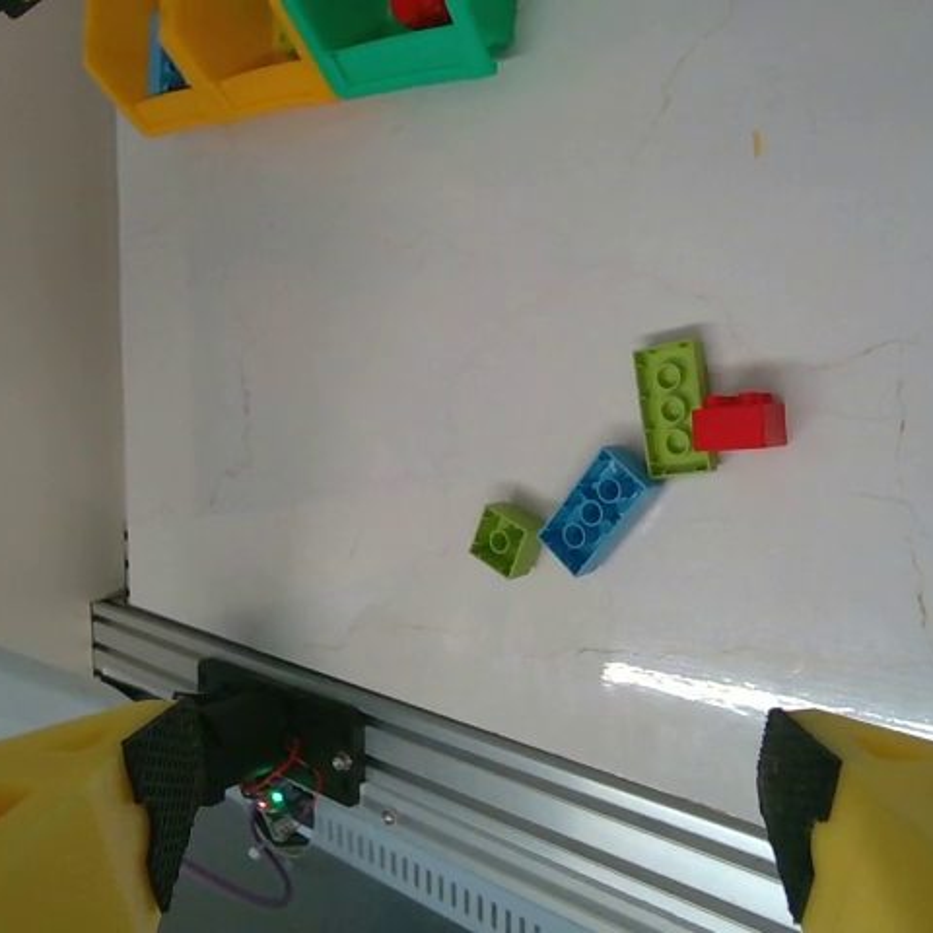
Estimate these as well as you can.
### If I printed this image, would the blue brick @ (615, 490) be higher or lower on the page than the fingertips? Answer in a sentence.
The blue brick @ (615, 490) is higher in the image.

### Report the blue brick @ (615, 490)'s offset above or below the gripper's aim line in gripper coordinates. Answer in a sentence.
It's 11.4 centimeters down in the gripper's frame.

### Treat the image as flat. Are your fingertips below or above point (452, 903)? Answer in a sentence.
In the image, the fingertips are above point (452, 903).

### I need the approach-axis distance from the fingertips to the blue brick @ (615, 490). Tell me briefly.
27.5 centimeters in the pointing direction.

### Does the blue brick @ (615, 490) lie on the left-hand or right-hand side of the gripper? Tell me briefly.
From what I can see, right.

